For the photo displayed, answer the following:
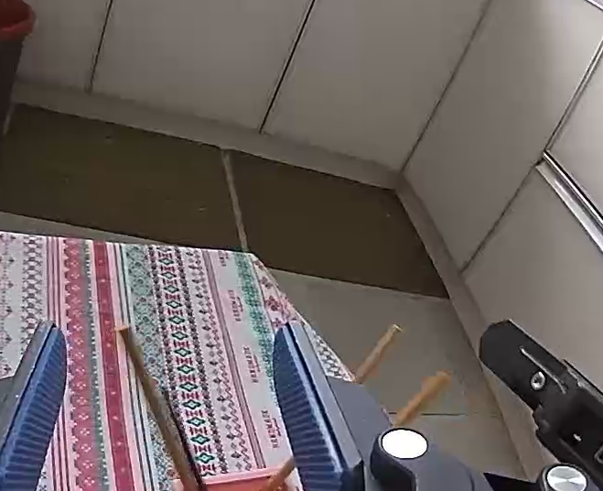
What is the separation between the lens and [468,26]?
3.951 ft

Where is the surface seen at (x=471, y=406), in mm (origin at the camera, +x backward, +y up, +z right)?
(-1012, -302, 332)

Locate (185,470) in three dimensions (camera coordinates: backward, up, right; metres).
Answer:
(-0.288, -0.124, -0.058)

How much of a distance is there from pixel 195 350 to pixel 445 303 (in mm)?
838

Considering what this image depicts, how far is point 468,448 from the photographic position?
92.6 cm

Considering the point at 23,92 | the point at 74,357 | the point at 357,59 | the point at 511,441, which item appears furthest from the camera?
the point at 357,59

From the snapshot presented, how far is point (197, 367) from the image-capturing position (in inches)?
19.39

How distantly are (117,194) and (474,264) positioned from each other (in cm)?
73.6

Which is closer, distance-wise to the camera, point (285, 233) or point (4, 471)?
point (4, 471)

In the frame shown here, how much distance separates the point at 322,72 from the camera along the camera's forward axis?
1.21 metres

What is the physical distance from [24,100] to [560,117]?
1.10m

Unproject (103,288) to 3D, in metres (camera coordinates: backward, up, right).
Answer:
(-0.502, -0.041, -0.182)

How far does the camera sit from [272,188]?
1.29 metres

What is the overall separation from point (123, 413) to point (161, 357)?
0.230ft

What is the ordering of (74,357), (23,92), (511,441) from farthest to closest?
(23,92), (511,441), (74,357)

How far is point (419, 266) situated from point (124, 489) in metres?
1.01

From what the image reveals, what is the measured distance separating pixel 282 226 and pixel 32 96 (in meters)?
0.61

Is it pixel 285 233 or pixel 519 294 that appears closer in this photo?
pixel 519 294

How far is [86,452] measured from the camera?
0.39 metres

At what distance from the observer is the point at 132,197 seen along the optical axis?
1058 millimetres

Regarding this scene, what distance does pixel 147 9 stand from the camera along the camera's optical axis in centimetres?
102.6

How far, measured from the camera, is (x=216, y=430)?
0.45 m

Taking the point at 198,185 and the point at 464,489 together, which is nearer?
the point at 464,489
